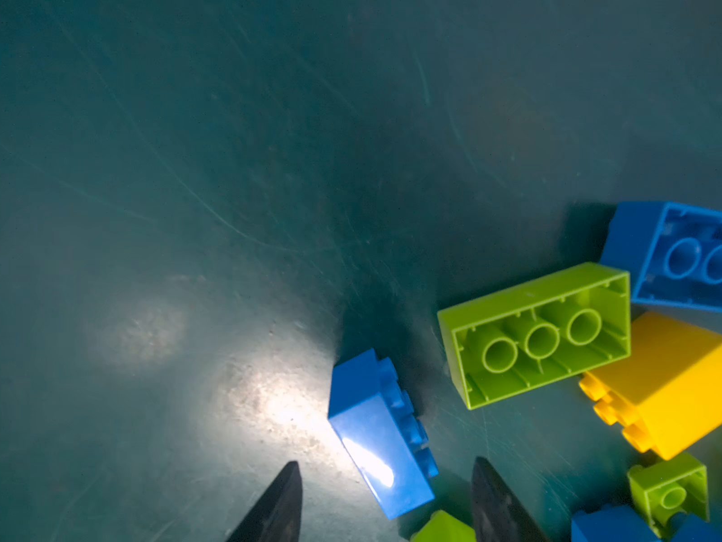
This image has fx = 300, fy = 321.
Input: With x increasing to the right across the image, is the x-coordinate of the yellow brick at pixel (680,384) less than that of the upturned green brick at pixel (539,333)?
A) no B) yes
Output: A
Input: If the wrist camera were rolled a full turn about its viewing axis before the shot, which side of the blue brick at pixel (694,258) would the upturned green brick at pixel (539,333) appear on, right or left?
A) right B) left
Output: B
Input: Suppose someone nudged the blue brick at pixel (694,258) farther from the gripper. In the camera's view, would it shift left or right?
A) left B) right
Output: B
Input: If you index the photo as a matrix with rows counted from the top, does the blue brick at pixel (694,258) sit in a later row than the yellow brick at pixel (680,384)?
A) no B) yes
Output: A
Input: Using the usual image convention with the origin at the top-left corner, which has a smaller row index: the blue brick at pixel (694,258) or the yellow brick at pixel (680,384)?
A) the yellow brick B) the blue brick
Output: B
